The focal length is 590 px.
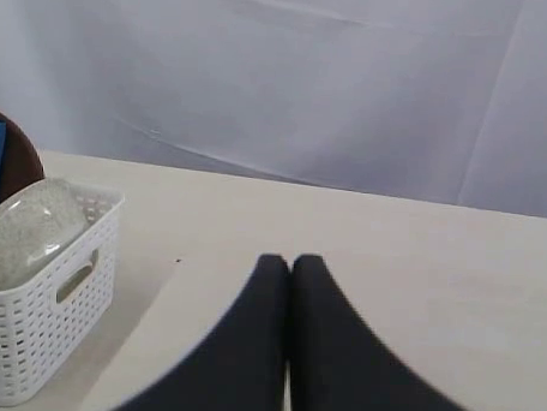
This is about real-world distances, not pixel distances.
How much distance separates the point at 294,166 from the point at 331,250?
37.5 cm

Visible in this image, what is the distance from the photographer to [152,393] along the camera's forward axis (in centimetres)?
7.0

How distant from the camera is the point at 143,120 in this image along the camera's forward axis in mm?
928

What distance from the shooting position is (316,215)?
0.611 m

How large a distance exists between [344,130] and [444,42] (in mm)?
187

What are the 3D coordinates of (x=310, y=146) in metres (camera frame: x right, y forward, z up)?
(0.056, 0.895, 0.090)

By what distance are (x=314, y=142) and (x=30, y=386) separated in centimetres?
58.8

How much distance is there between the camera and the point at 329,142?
0.887 metres

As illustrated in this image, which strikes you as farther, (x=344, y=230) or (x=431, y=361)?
(x=344, y=230)

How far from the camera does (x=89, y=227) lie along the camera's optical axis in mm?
413

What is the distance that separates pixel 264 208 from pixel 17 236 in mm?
292

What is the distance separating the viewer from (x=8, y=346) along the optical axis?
1.159ft

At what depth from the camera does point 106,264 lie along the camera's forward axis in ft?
1.464

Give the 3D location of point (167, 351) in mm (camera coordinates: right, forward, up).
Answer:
(-76, 436, -103)

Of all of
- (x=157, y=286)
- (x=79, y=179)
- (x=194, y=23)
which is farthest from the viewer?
(x=194, y=23)

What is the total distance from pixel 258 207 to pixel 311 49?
1.001 feet

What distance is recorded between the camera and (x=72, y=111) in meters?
0.942

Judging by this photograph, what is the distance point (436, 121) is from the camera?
32.85 inches

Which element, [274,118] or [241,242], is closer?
[241,242]

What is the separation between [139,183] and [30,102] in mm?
409

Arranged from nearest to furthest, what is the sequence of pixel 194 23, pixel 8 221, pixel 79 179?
1. pixel 8 221
2. pixel 79 179
3. pixel 194 23

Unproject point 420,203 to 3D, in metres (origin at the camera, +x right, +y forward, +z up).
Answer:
(0.160, 0.647, 0.002)

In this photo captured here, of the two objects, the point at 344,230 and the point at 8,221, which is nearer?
the point at 8,221
